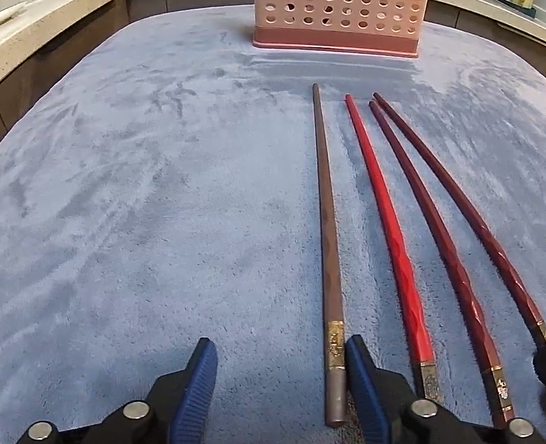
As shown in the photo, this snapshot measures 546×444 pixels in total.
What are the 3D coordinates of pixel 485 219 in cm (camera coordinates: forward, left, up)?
(16.4, -11.9, 0.4)

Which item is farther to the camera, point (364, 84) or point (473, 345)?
point (364, 84)

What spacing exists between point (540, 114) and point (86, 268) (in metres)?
0.423

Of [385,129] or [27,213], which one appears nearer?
[27,213]

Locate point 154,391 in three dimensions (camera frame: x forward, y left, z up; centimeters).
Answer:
(8.2, 3.4, -4.6)

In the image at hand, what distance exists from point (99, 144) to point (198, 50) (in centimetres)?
17.7

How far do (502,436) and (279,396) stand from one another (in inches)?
2.96

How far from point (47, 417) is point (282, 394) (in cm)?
9.4

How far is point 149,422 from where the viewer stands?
2.65 inches

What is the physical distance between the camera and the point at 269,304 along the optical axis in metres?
0.132

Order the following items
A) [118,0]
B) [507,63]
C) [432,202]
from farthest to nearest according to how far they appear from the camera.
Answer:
[118,0] > [507,63] > [432,202]

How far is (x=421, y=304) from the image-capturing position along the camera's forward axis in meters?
0.129

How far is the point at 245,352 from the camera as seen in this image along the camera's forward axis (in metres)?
0.119

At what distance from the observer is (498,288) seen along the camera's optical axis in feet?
0.443

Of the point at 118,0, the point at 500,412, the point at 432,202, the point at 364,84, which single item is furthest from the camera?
the point at 118,0

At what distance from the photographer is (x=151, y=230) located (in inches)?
6.21

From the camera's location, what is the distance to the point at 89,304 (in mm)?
130

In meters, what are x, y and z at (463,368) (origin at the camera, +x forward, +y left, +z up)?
(0.111, -0.076, -0.056)

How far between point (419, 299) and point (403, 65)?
0.270 m

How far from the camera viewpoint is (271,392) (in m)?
0.109

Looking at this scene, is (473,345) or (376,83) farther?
(376,83)

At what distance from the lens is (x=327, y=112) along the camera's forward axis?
0.752 feet

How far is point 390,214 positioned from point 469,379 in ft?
0.281
